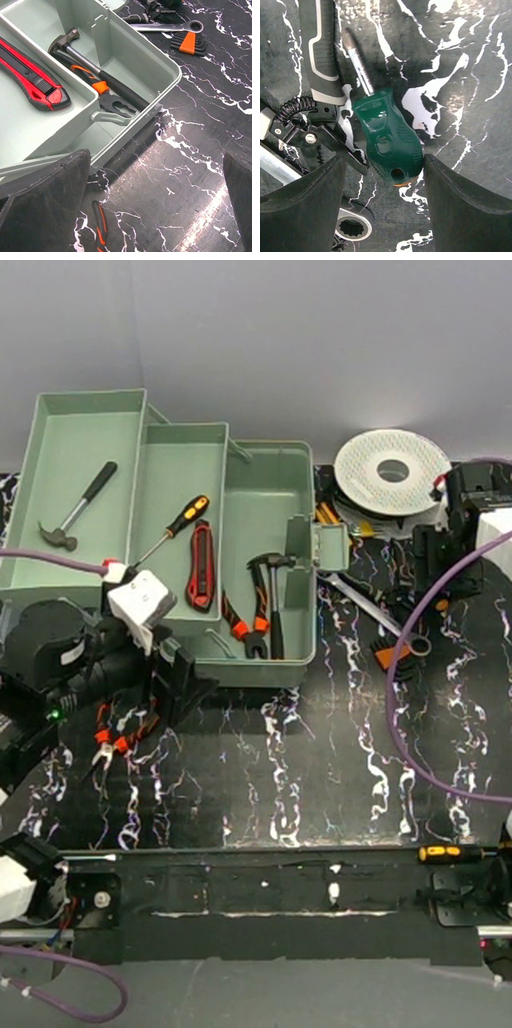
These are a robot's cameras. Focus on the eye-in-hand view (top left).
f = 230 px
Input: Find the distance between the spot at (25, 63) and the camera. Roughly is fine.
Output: 29 centimeters
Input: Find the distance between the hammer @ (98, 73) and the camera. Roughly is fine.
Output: 43 centimeters
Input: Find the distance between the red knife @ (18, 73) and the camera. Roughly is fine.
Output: 29 centimeters
